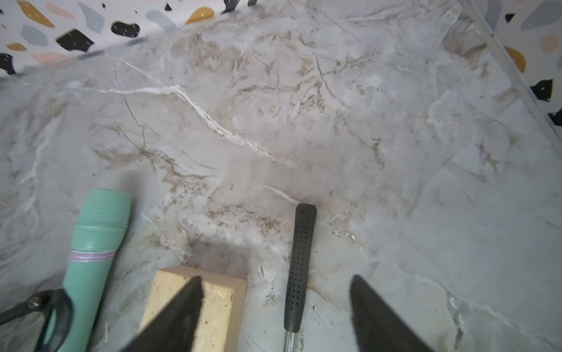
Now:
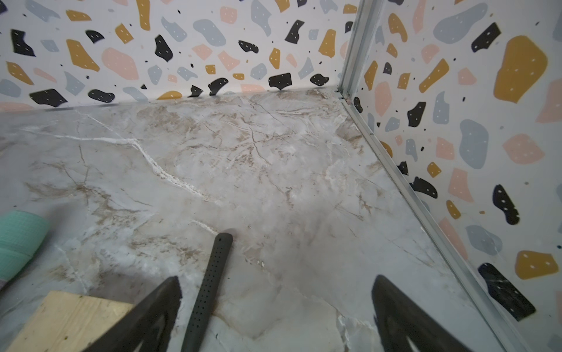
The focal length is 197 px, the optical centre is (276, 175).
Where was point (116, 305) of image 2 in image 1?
[219, 288]
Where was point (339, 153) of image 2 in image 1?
[449, 79]
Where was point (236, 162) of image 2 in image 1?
[302, 106]
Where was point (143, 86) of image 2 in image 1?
[167, 7]
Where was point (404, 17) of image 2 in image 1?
out of view
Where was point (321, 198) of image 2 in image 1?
[423, 151]
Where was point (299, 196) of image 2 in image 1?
[392, 151]
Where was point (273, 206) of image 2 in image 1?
[358, 165]
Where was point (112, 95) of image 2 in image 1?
[137, 26]
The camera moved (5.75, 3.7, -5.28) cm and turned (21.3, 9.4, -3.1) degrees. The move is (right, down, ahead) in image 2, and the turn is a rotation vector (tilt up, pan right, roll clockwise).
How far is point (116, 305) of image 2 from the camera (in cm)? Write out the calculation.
Same point in image 1: (219, 288)
Lens distortion: small, but non-square pixels can throw off triangulation
Estimated depth ≈ 16.6 cm
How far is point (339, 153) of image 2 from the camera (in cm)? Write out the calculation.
Same point in image 1: (449, 79)
Lens distortion: small, but non-square pixels can throw off triangulation
Estimated depth ≈ 34.0 cm
